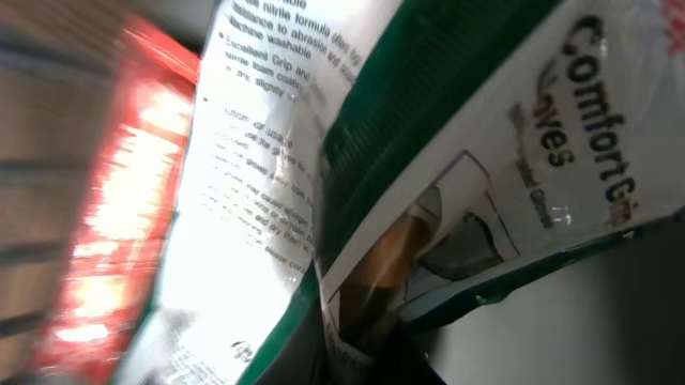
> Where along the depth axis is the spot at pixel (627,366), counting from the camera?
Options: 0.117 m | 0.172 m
0.117 m
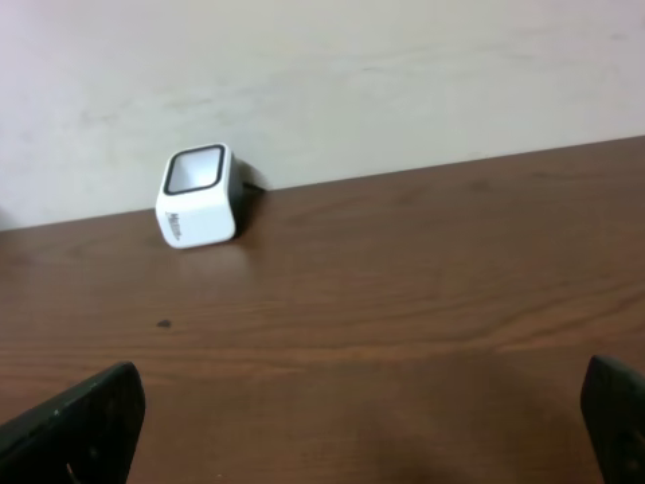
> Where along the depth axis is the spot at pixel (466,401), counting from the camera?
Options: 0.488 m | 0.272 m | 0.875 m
0.272 m
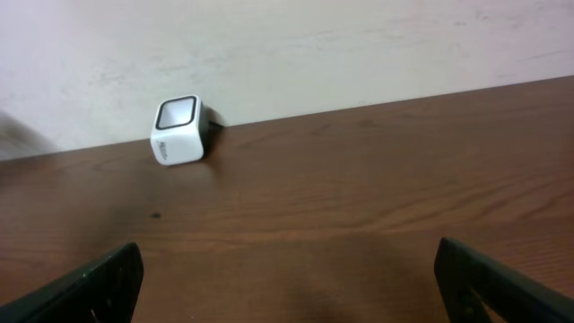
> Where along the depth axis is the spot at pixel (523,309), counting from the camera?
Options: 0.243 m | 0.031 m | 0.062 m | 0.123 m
0.062 m
